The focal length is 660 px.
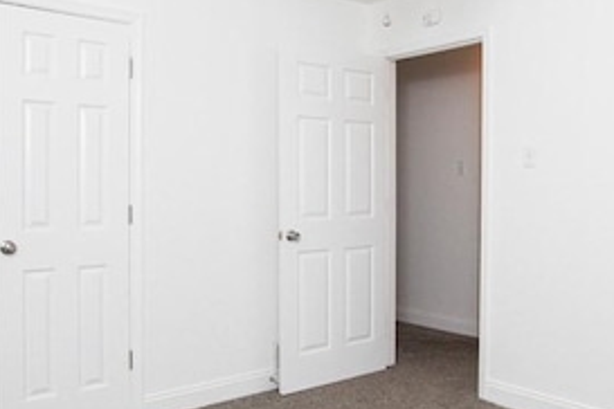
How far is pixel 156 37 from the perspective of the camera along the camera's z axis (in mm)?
3624

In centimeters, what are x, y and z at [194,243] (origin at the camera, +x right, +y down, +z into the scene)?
(-62, 22, 379)

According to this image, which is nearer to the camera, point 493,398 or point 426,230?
point 493,398

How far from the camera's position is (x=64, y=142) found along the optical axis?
3366 millimetres

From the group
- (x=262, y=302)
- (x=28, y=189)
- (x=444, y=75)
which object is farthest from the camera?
(x=444, y=75)

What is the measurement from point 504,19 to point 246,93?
1.55 metres

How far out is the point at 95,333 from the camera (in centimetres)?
351

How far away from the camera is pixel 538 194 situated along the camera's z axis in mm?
3480

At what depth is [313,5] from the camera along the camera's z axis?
424cm

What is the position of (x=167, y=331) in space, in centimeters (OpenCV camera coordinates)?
(-74, 68, 370)

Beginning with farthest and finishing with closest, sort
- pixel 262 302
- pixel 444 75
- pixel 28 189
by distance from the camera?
pixel 444 75 > pixel 262 302 > pixel 28 189

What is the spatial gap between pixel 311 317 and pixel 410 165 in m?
2.29

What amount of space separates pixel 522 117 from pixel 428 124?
216 centimetres

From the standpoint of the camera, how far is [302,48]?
157 inches

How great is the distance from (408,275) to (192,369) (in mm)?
2638

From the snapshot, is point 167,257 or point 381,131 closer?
point 167,257

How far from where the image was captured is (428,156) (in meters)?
5.72

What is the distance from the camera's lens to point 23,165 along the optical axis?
3268 millimetres

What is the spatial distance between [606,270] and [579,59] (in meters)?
1.07

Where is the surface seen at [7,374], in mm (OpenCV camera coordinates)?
(-1392, 793, 3270)

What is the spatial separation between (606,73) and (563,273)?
1.04 metres

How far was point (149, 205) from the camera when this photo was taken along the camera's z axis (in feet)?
11.9
